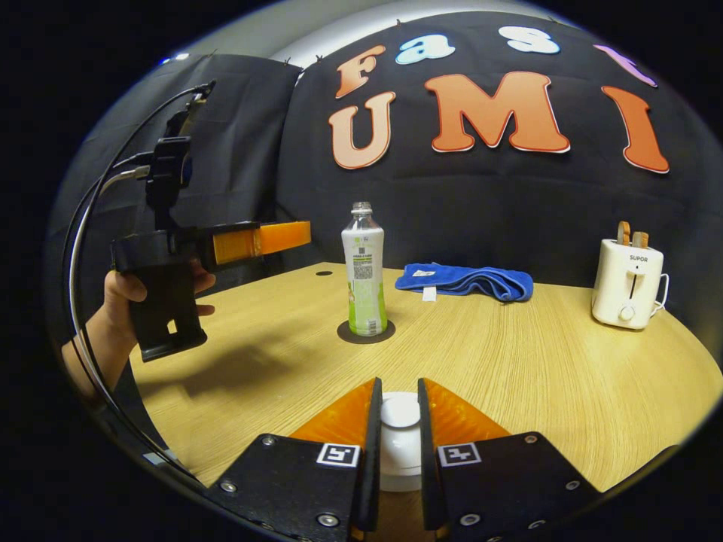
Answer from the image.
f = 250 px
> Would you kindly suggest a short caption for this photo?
Gripper's view of a tabletop setup
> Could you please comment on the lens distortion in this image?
The picture has a strong fisheye look, with a curved view and black corners.
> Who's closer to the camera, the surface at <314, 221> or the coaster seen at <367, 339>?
coaster seen at <367, 339>
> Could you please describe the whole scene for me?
A gripper with orange fingers holds a white object over a wooden table, while a hand on the left holds another gripper. On the table are a bottle, a folded blue cloth and a white toaster with bread in it. Colourful letters hang on a black curtain behind.
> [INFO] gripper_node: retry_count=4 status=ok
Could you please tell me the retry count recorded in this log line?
4 retries
